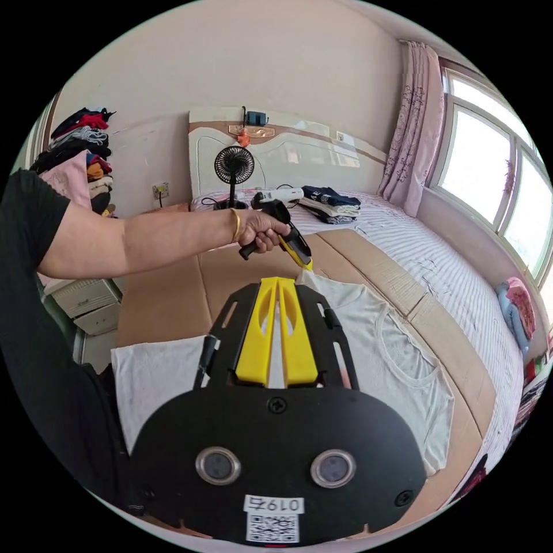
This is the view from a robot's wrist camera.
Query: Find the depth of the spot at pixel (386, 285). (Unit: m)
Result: Around 0.591 metres.
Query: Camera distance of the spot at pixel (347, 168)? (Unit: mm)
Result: Around 1446 millimetres.
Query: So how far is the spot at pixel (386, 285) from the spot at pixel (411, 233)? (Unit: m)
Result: Around 1.112 metres.
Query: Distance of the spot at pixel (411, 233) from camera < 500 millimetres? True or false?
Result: False.
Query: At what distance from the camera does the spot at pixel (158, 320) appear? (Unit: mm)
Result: Around 381 millimetres.
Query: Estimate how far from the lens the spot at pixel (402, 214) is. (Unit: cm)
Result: Around 156.5 centimetres.
